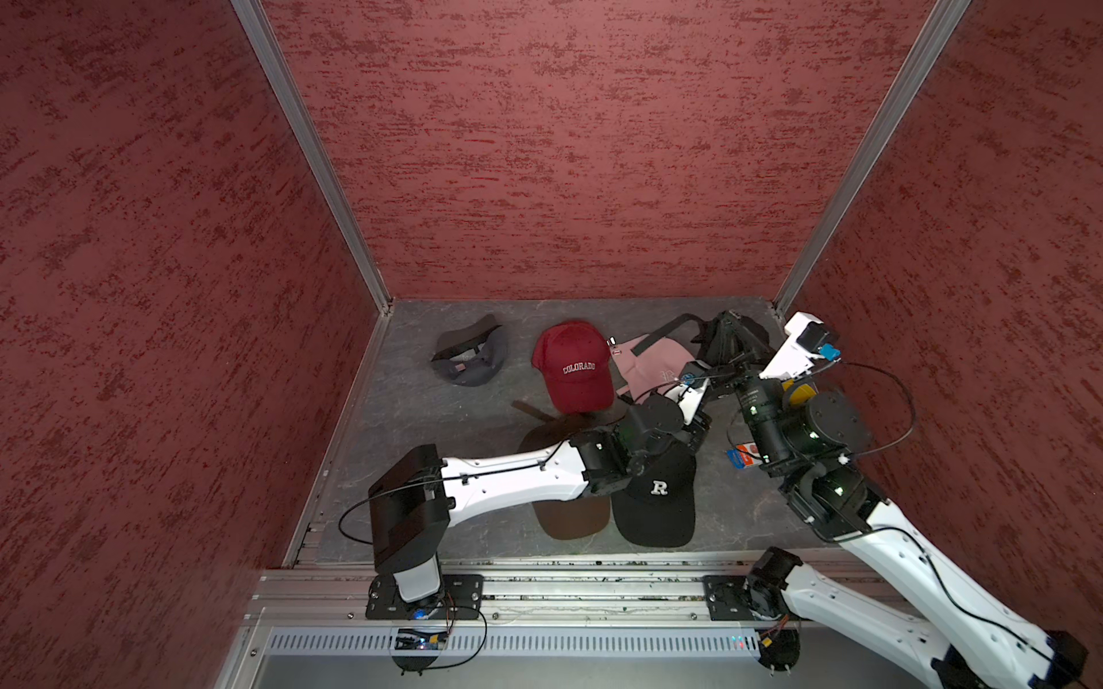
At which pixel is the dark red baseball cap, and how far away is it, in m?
(575, 362), 0.996 m
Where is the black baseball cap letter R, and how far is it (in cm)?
(658, 507), 84.8 cm
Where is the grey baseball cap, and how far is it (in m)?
(469, 355), 1.087 m
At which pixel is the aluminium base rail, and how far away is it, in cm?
(518, 586), 77.4 cm
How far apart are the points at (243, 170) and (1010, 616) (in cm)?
119.4
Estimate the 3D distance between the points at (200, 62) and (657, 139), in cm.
79.9
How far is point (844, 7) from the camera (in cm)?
72.3
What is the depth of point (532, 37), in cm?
74.5
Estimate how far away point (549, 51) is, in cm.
76.4
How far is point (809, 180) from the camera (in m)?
0.971
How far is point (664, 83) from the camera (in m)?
0.804
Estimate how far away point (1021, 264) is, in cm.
61.6
